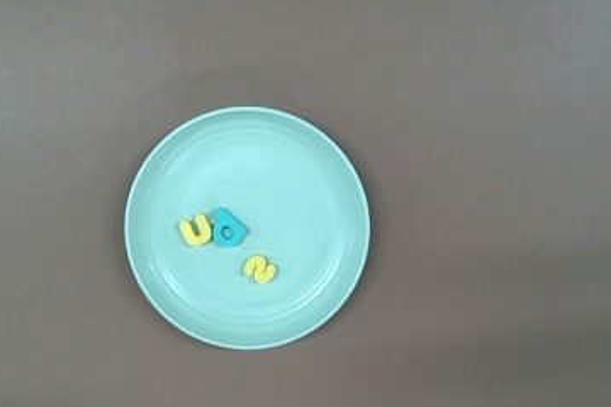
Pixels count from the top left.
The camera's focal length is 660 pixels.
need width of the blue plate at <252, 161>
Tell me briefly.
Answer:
Just about 19.7 cm.
